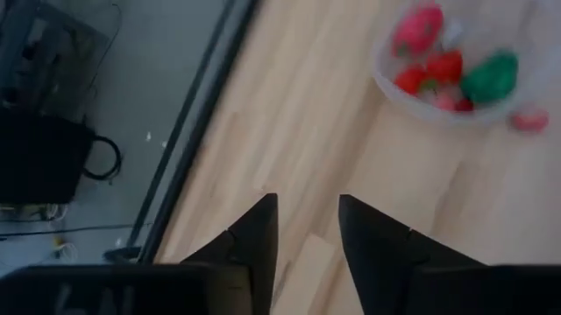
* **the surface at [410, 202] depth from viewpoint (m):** 0.35
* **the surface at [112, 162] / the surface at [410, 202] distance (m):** 2.13
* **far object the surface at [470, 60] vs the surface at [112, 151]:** surface at [112, 151]
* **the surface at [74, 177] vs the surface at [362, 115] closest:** surface at [362, 115]
